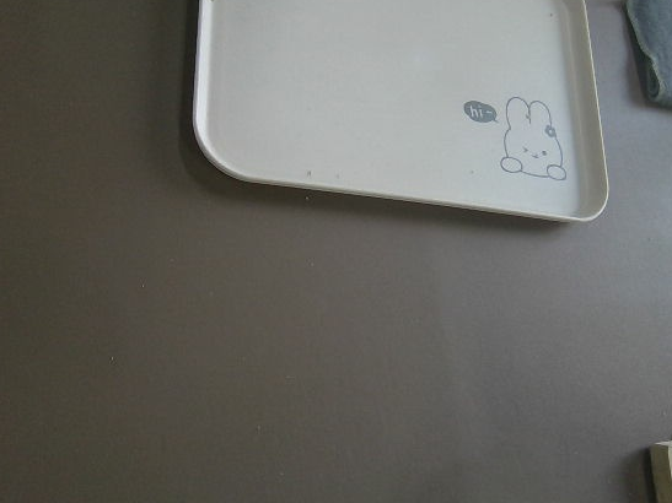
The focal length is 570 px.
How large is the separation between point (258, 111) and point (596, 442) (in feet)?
1.029

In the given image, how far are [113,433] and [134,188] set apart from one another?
128 mm

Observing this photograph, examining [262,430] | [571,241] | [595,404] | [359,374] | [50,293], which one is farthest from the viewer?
[571,241]

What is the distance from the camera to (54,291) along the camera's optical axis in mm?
286

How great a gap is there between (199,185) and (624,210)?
0.327 meters

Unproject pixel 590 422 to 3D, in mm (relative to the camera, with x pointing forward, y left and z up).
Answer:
(387, -174, -118)

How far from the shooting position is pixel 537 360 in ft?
1.256

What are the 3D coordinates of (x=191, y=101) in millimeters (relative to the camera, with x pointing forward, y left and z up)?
(336, 84, 88)

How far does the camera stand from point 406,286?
14.13 inches

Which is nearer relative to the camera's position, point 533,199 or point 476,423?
point 476,423

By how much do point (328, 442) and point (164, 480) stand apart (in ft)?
0.291

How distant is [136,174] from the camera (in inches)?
12.38

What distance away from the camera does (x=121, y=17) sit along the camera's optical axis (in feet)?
1.090

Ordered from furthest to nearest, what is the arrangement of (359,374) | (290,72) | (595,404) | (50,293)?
(595,404)
(290,72)
(359,374)
(50,293)

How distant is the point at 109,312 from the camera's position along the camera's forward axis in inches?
11.54

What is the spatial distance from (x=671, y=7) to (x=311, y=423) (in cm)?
49.5

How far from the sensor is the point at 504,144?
16.35 inches

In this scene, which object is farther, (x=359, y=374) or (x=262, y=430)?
(x=359, y=374)

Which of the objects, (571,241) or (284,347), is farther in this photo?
(571,241)

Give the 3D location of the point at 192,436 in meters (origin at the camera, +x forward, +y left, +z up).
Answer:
(0.293, 0.074, -0.095)

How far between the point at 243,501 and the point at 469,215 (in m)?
0.229

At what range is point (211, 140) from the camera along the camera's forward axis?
333mm

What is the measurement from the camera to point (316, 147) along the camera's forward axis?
0.358 meters
